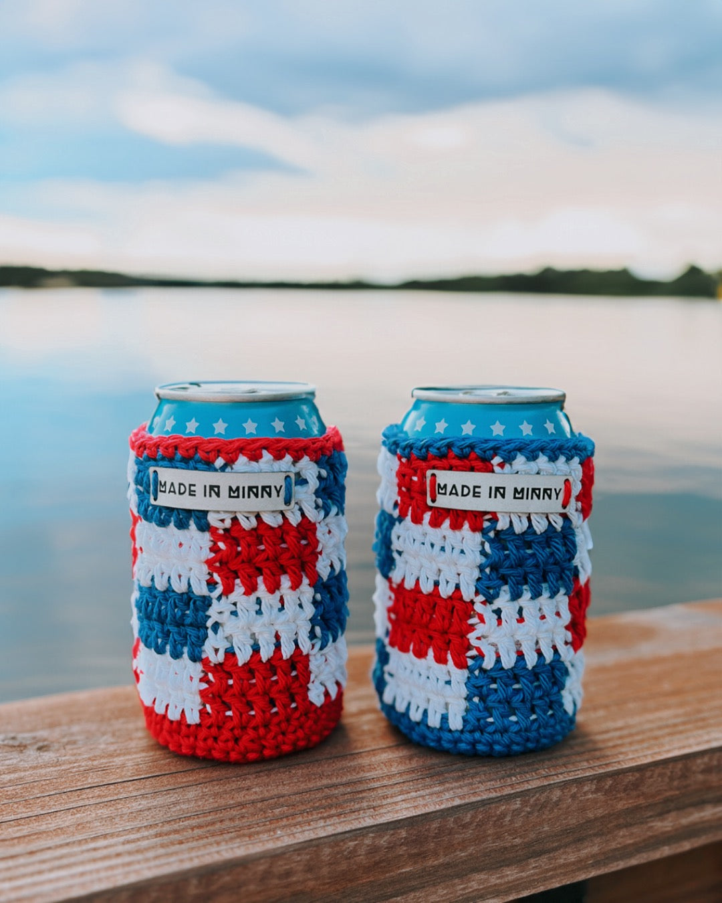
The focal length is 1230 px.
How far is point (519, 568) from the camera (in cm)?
41.3
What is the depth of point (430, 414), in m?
0.42
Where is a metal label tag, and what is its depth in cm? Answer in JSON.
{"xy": [498, 492], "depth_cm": 40.5}
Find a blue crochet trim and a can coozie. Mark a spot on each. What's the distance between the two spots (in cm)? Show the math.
Blue crochet trim: pixel (487, 447), depth ≈ 40.4 cm
Can coozie: pixel (482, 586), depth ≈ 41.3 cm
Difference in the image plane ≈ 4.7 cm
Depth difference = 41.3 − 40.4 = 0.9 cm
Straight-line distance = √(difference in the image plane² + depth difference²) = √(4.7² + 0.9²) = 4.8 cm
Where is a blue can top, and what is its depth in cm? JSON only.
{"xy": [236, 410], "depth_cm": 40.6}
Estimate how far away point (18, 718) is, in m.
0.46
